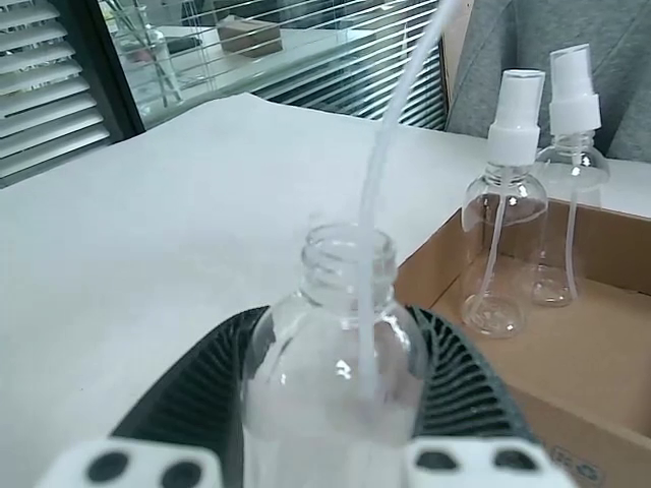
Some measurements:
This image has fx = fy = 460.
Input: Compute the depth of the spot at pixel [85, 120] in camera coordinates.
(A) 47.0cm (B) 19.4cm (C) 73.0cm (D) 30.2cm
Output: C
Input: How far away from the viewer does the spot at pixel [416, 151] sit?
(A) 53.7cm (B) 81.4cm (C) 35.4cm
Output: A
Input: Can you estimate how far the spot at pixel [210, 400] is from the spot at pixel [528, 322]?
(A) 41.0cm (B) 26.0cm (C) 64.6cm (D) 16.5cm
Output: B
